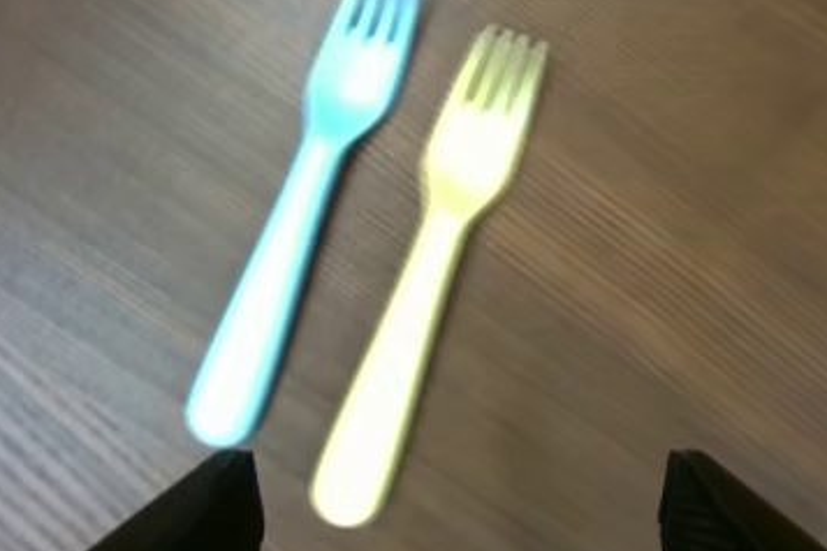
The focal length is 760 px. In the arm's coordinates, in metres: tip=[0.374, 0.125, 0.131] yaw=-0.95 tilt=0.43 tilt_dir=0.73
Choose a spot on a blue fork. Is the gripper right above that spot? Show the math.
Blue fork: pixel (302, 207)
Spot straight below the gripper: (488, 311)
Error right in the image ≈ -0.059 m
Error up in the image ≈ 0.033 m
Image right, in the arm's axes = (cos(yaw), sin(yaw)) = (cos(-0.95), sin(-0.95)) = (0.582, -0.813)
Image up, in the arm's axes = (-sin(yaw), cos(yaw)) = (0.813, 0.582)
Move = error right · image right + error up · image up = -0.059 · (0.582, -0.813) + 0.033 · (0.813, 0.582) = (-0.008, 0.067) m
Target = tip + move = (0.374, 0.125) + (-0.008, 0.067) = (0.366, 0.192) m
Distance to move = √((-0.008)² + 0.067²) = 0.067 m
Lined up (within 0.02 m)? 0.067 ≥ 0.02, so no
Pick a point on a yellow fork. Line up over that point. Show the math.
Yellow fork: pixel (432, 265)
Spot straight below the gripper: (488, 311)
Error right in the image ≈ -0.017 m
Error up in the image ≈ 0.016 m
Image right, in the arm's axes = (cos(yaw), sin(yaw)) = (cos(-0.95), sin(-0.95)) = (0.582, -0.813)
Image up, in the arm's axes = (-sin(yaw), cos(yaw)) = (0.813, 0.582)
Move = error right · image right + error up · image up = -0.017 · (0.582, -0.813) + 0.016 · (0.813, 0.582) = (0.003, 0.023) m
Target = tip + move = (0.374, 0.125) + (0.003, 0.023) = (0.377, 0.148) m
Distance to move = √(0.003² + 0.023²) = 0.023 m
Lined up before the move (within 0.02 m)? 0.023 ≥ 0.02, so no
